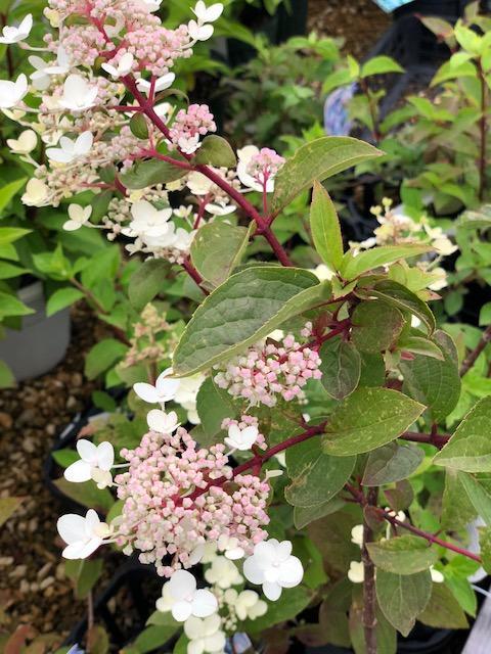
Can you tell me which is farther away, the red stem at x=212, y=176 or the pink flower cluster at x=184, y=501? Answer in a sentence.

That would be the red stem.

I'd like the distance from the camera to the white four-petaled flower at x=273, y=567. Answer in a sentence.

It's about 57.6 cm away.

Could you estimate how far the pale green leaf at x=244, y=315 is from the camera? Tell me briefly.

Depth: 55.8 cm.

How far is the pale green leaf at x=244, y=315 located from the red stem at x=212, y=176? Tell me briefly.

~11.7 cm

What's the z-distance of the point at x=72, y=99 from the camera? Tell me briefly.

Estimated at 59.4 cm.

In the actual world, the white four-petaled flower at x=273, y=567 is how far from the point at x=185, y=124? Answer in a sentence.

They're about 24.2 cm apart.

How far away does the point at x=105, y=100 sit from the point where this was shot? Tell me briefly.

About 63.7 cm.

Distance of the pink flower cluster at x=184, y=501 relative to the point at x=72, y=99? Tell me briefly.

Somewhere around 21.9 cm.

